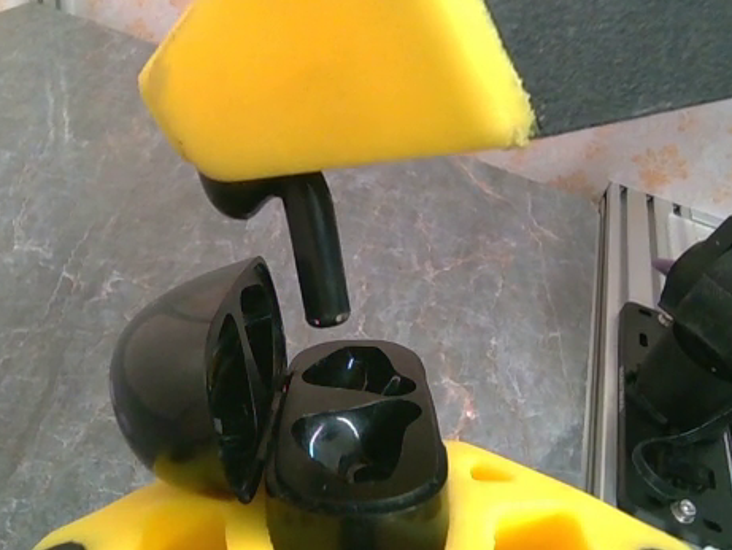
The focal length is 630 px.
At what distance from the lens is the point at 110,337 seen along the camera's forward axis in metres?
0.390

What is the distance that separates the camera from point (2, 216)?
1.467 ft

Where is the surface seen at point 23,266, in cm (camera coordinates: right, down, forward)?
(-23.4, -0.6, 41.8)

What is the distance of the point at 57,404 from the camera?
0.349 metres

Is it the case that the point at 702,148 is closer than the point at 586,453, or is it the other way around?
the point at 586,453

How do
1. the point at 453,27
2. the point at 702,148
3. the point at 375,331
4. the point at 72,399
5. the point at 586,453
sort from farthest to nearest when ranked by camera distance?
1. the point at 702,148
2. the point at 375,331
3. the point at 586,453
4. the point at 72,399
5. the point at 453,27

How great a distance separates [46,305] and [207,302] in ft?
1.238

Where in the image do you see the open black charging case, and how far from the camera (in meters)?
(356, 417), 0.077 meters

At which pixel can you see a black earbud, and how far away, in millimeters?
[312,255], 79 millimeters

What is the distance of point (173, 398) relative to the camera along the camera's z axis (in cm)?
6.1

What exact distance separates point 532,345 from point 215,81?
1.426ft

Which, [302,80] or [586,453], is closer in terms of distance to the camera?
[302,80]

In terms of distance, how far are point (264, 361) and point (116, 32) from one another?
29.44 inches

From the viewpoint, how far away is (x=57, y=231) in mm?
450

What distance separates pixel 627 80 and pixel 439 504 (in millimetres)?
48

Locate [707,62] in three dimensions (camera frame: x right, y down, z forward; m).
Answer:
(0.038, -0.023, 0.068)

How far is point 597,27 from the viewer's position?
0.062 meters

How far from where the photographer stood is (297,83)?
0.063 meters

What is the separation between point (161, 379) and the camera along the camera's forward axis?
63 millimetres
